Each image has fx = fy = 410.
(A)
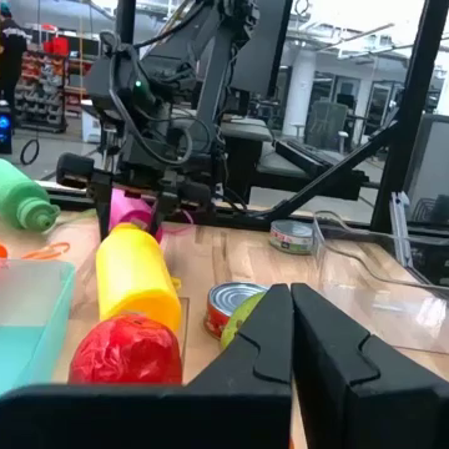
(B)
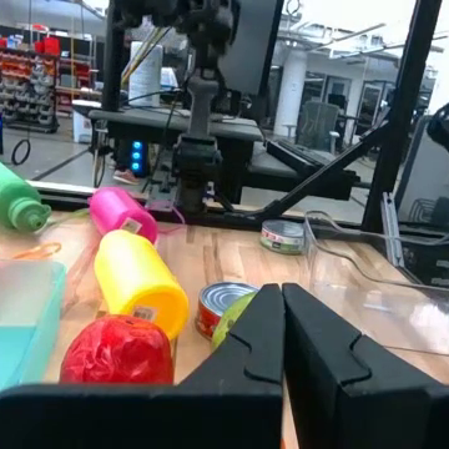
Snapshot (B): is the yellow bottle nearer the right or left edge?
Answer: Left
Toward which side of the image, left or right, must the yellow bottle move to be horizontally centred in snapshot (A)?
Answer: Right
